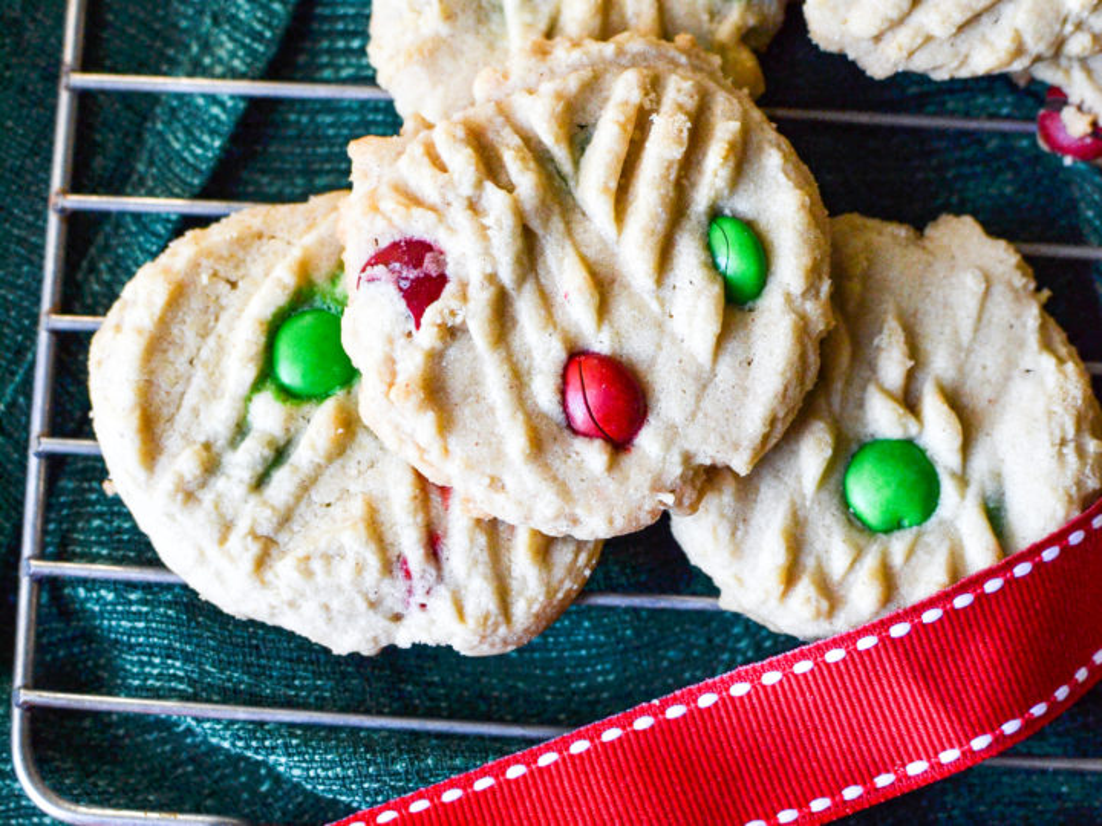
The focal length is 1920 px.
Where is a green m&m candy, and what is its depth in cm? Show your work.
Location: (891, 485)
Edges: (847, 468), (937, 502)
Size in pixels = sqrt((937 - 847)^2 + (502 - 468)^2) = 96 px
True size ≈ 1.3 cm
Depth = focal length * true size / size in pixels = 1920 * 1.3 / 96 = 26.0 cm
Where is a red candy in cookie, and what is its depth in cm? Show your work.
Location: (602, 399)
Edges: (571, 357), (631, 441)
Size in pixels = sqrt((631 - 571)^2 + (441 - 357)^2) = 103 px
True size ≈ 1.3 cm
Depth = focal length * true size / size in pixels = 1920 * 1.3 / 103 = 24.2 cm
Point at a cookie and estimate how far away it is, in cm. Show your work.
Location: (296, 455)
Edges: (135, 280), (479, 652)
Size in pixels = sqrt((479 - 135)^2 + (652 - 280)^2) = 507 px
True size ≈ 6.9 cm
Depth = focal length * true size / size in pixels = 1920 * 6.9 / 507 = 26.1 cm
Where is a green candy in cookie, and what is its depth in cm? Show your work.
Location: (311, 355)
Edges: (305, 311), (316, 398)
Size in pixels = sqrt((316 - 305)^2 + (398 - 311)^2) = 88 px
True size ≈ 1.2 cm
Depth = focal length * true size / size in pixels = 1920 * 1.2 / 88 = 26.2 cm
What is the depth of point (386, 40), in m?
0.271
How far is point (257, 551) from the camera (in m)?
0.259
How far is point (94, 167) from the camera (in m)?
0.301
